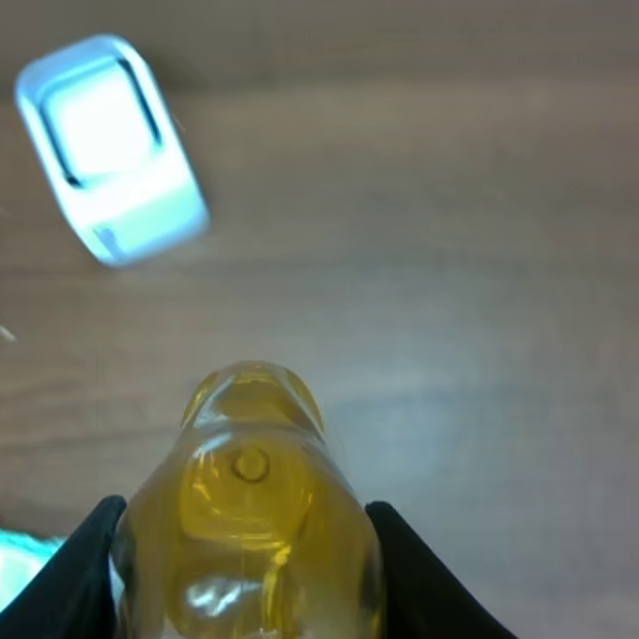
<question>Which way should a virtual pan shift the view, right or left, so that the white rounded-rectangle scanner at (88, 99) drifts toward the edge?</question>
<answer>right</answer>
<question>If a photographer sorted just the yellow bottle at (247, 550) and the white rounded-rectangle scanner at (88, 99) into near and far layers, would the yellow bottle at (247, 550) go in the foreground or the background?</question>
<answer>the foreground</answer>
<question>Would a gripper moving from the white rounded-rectangle scanner at (88, 99) to the yellow bottle at (247, 550) need to go rightward in the frame?</question>
<answer>yes</answer>
